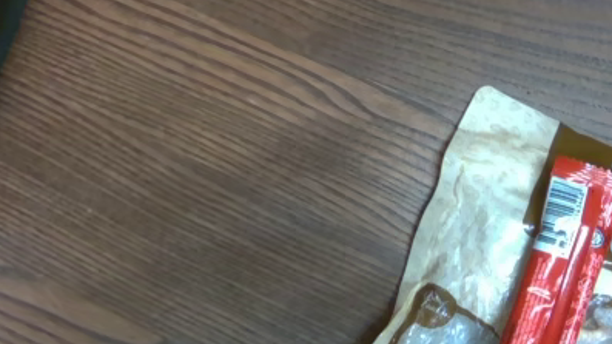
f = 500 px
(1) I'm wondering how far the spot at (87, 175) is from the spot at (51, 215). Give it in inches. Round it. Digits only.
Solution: 1
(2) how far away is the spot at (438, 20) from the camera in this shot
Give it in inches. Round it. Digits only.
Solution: 10
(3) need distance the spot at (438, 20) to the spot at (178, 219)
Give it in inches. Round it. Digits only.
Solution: 7
